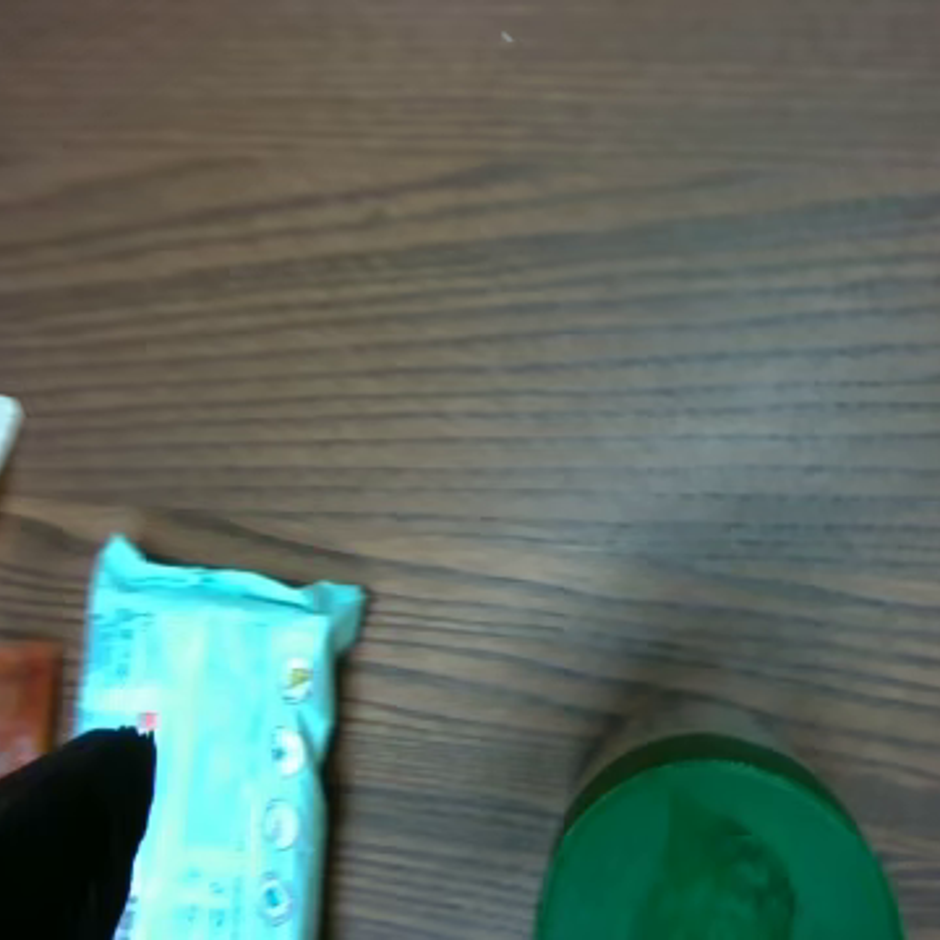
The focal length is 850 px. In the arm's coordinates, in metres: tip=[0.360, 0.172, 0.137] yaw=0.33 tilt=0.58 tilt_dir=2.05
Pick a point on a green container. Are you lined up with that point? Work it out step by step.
Green container: pixel (711, 849)
Going straight down, the gripper lands at: (609, 665)
Error right in the image ≈ 0.021 m
Error up in the image ≈ -0.022 m
Image right, in the arm's axes = (cos(yaw), sin(yaw)) = (cos(0.33), sin(0.33)) = (0.946, 0.324)
Image up, in the arm's axes = (-sin(yaw), cos(yaw)) = (-0.324, 0.946)
Move = error right · image right + error up · image up = 0.021 · (0.946, 0.324) + (-0.022) · (-0.324, 0.946) = (0.027, -0.014) m
New position = tip + move = (0.360, 0.172) + (0.027, -0.014) = (0.387, 0.158) m
Length of the move = √(0.027² + (-0.014)²) = 0.030 m
Lined up (within 0.02 m)? 0.030 ≥ 0.02, so no
